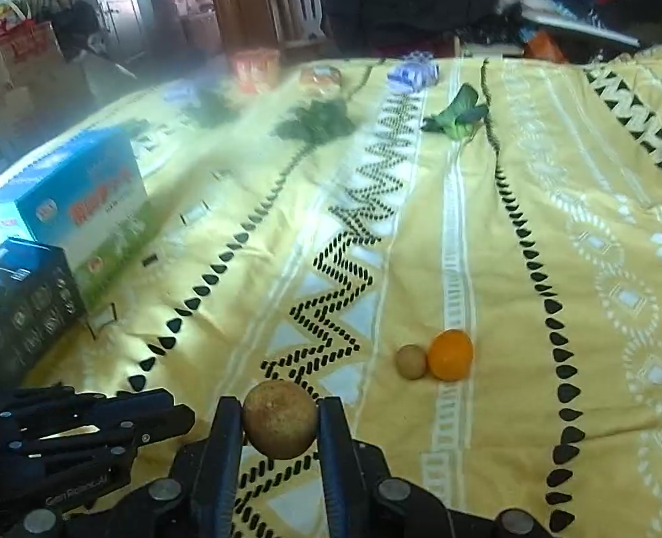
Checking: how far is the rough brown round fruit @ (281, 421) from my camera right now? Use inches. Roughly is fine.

about 4 in

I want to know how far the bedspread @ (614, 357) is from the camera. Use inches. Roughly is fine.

about 10 in

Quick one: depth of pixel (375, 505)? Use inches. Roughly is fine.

about 3 in

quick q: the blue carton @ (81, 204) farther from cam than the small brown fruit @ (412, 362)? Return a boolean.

true

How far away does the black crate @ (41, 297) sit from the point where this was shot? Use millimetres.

about 271 mm

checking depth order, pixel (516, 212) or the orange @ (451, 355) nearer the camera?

the orange @ (451, 355)

